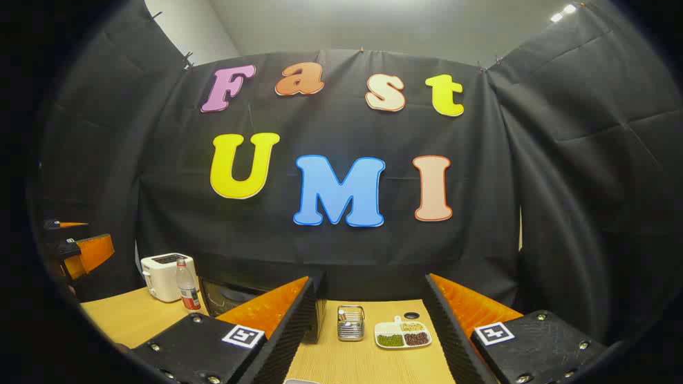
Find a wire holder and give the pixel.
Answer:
(350, 322)

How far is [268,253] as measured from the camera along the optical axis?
2.710 feet

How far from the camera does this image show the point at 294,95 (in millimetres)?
920

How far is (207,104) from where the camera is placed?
93.9cm

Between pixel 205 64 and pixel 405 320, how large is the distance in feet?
5.893

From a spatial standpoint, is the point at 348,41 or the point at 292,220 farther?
the point at 348,41

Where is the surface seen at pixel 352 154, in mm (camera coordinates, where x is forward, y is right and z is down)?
(862, 41, -168)

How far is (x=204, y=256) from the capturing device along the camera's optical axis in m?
0.836

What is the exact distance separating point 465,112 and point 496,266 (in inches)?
32.20

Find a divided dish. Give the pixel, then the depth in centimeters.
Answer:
(404, 336), 46.9 centimeters

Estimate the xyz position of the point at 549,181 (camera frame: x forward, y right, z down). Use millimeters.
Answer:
(566, 786, -39)

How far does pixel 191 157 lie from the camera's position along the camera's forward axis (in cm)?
89.8

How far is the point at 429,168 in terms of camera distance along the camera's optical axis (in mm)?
840

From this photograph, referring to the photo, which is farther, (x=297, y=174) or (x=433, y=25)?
(x=433, y=25)

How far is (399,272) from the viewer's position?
30.79 inches

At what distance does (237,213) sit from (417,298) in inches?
32.83

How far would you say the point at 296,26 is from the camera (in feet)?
5.441

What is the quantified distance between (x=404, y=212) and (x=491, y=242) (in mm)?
408
